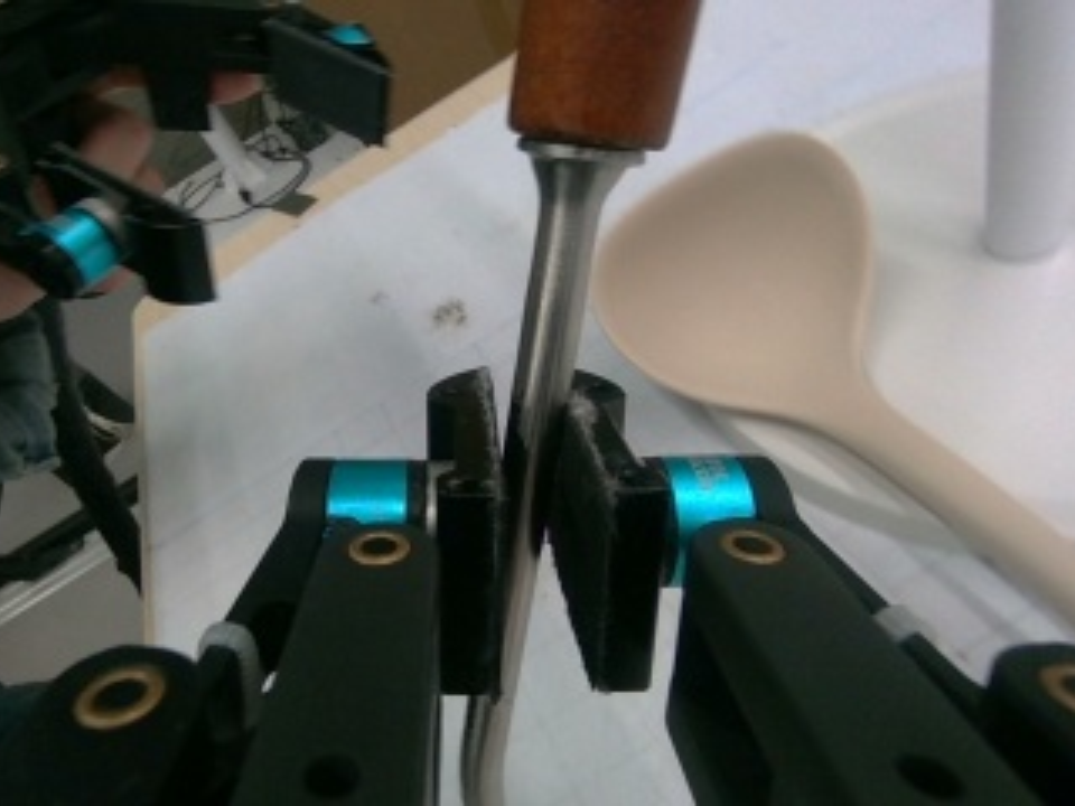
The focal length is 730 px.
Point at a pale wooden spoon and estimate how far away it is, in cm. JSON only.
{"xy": [737, 256], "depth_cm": 22.3}
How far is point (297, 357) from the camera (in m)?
0.38
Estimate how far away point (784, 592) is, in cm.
6.0
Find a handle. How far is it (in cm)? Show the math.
Position in the image: (603, 48)
Edge pixels: (516, 67), (681, 75)
Span in pixels = √((681 − 516)² + (75 − 67)²) = 165 px
True span ≈ 1.8 cm
Depth = focal length × true span / span in pixels = 730 × 1.8 / 165 = 8.0 cm
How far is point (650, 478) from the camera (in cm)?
7.7
